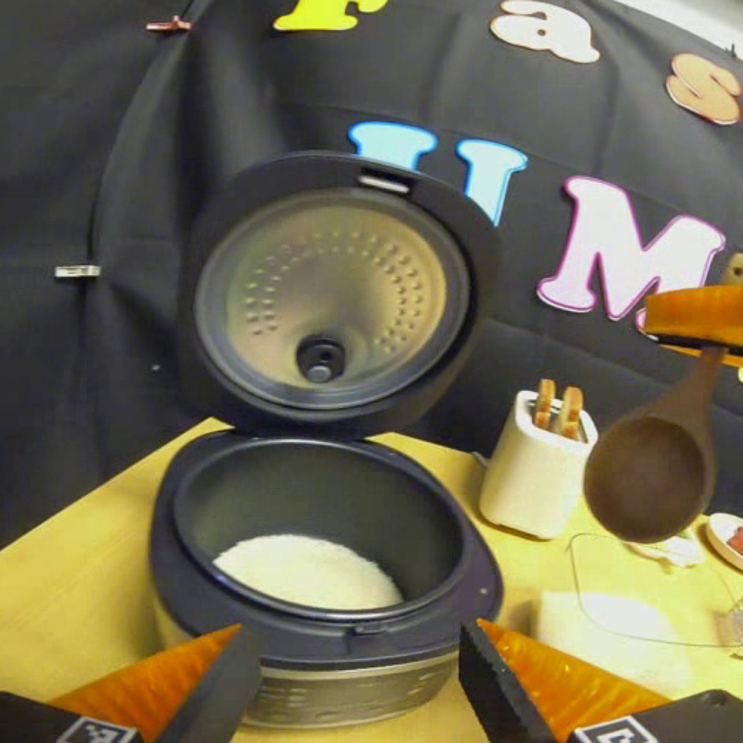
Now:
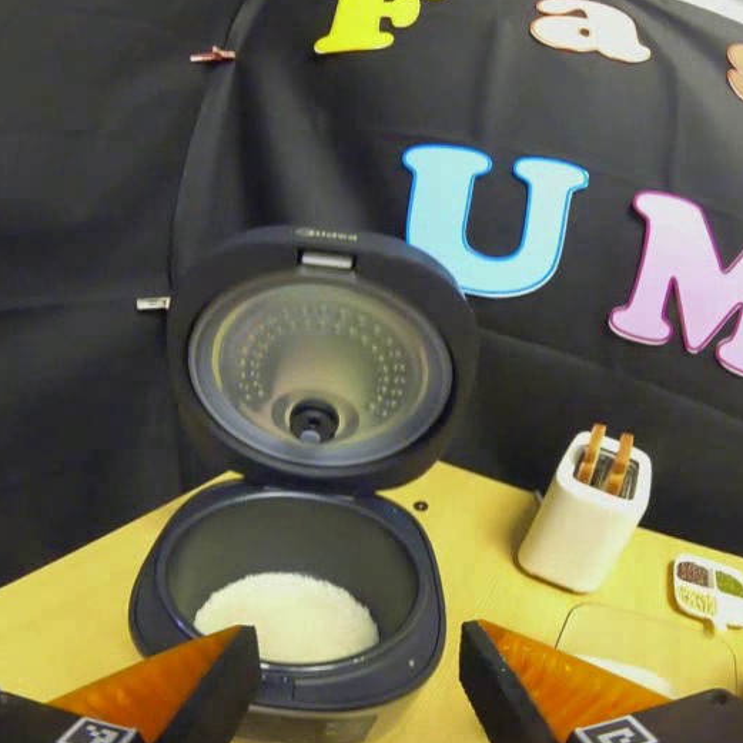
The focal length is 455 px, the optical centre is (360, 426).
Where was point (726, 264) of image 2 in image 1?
[646, 243]
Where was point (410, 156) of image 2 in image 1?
[356, 131]
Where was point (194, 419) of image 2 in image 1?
[195, 363]
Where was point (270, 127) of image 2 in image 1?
[214, 95]
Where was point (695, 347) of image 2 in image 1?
[616, 315]
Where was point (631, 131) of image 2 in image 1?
[569, 123]
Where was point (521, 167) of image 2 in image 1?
[464, 148]
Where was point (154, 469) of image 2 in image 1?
[69, 454]
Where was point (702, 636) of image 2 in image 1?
[662, 574]
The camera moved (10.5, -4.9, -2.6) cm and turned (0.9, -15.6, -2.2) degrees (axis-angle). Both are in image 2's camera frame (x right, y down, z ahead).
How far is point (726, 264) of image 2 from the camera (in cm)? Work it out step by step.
Same point in image 1: (646, 243)
Lens distortion: too large to triangulate
Depth ≈ 52.4 cm
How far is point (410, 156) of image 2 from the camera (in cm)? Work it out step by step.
Same point in image 1: (356, 131)
Lens distortion: too large to triangulate
Depth ≈ 67.3 cm
